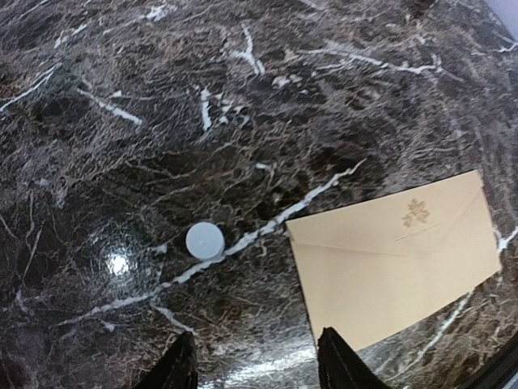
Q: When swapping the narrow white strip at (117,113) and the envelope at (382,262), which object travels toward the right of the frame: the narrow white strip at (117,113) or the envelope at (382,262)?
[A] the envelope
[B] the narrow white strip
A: [B]
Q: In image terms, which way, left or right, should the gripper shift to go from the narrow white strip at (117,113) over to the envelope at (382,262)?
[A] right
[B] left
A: [A]
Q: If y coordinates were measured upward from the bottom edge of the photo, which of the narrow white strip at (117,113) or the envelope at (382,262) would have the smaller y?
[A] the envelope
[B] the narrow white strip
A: [A]
